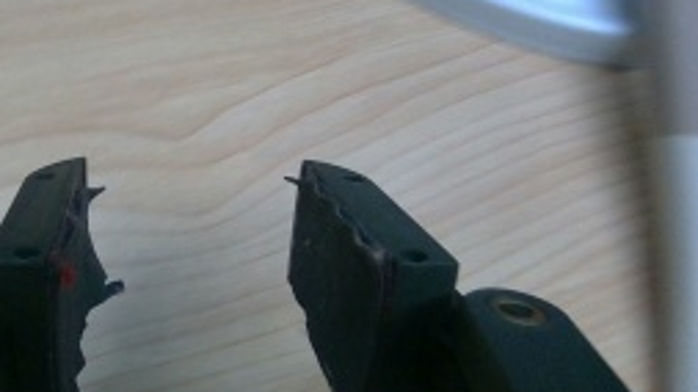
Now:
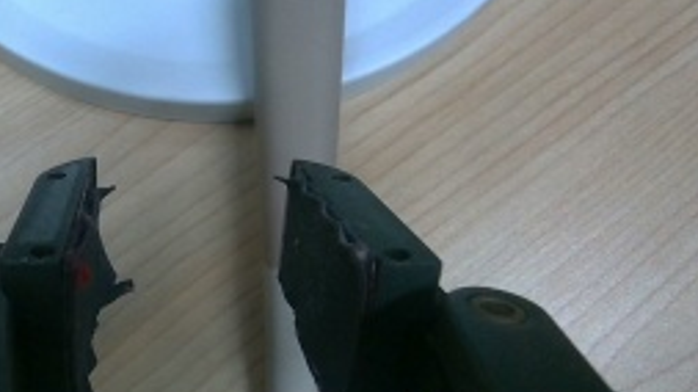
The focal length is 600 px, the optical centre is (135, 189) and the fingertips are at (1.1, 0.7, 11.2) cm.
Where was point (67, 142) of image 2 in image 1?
[434, 47]
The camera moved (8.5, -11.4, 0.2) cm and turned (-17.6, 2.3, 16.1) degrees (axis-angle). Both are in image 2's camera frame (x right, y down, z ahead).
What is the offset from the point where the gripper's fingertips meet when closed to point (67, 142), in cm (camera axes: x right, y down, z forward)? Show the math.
Match in image 1: (434, 47)
Lens distortion: small
Without the rotation = (434, 47) rotated by (17.6, -2.3, -16.1) degrees = (363, -253)
Shift in y = -253 - 142 = -395 px
Pixels from centre = -253 - 189 = -442 px
Depth = (focal length · move down - pixels from centre · move ahead) / shift = (600 · (-11.4) - (-442) · 0.2) / (-395) = (-6840 - (-88.4)) / (-395) = -6751.6 / (-395) = 17.1 cm
Right of the camera = (x - centre x) · depth / focal length = (67 - 135) · 17.1 / 600 = -1.9 cm
Down from the camera = (y - centre y) · depth / focal length = (142 - 189) · 17.1 / 600 = -1.3 cm
From the fingertips = (right, down, depth) - fingertips = (-1.9, -1.3, 17.1) - (1.1, 0.7, 11.2) = (-3.0, -2.0, 5.9) cm
Between the fingers? no
